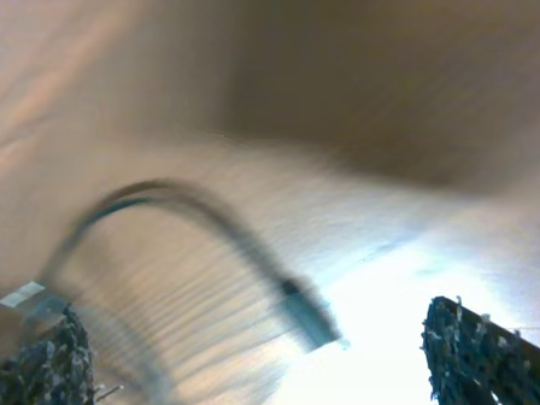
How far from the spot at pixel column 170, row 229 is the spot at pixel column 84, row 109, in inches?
3.0 inches.
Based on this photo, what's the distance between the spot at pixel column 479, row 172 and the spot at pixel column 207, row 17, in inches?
5.1 inches.
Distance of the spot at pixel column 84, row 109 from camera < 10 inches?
Yes.
